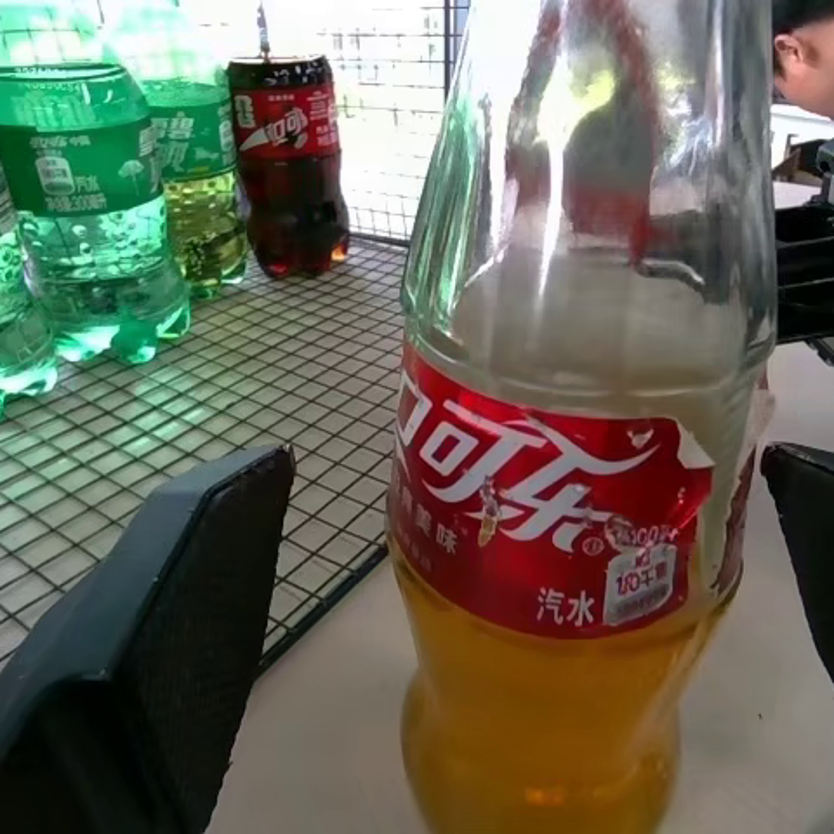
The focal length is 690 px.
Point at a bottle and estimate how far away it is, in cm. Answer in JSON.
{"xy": [560, 468], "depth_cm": 8.6}
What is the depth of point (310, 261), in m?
0.409
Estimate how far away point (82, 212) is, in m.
0.269
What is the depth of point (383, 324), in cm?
35.3
